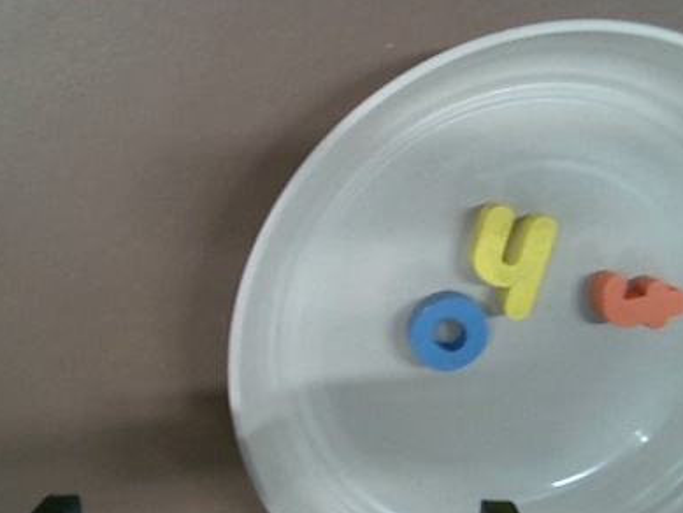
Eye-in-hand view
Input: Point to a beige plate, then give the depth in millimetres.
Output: <345, 197>, 202 mm
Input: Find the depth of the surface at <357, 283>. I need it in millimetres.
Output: approximately 213 mm
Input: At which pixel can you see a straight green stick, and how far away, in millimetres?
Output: I can't tell, because I don't see any straight green stick.
